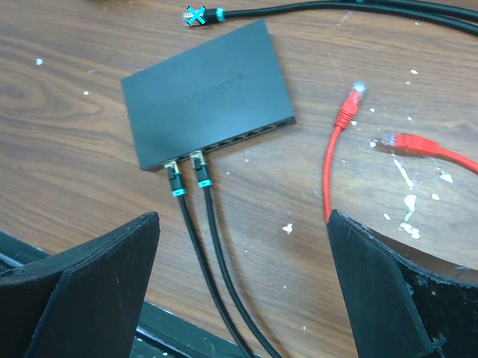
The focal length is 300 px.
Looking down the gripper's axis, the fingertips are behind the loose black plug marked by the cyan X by 9.6 inches.
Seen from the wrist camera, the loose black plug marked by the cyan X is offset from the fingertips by 2.0 inches left.
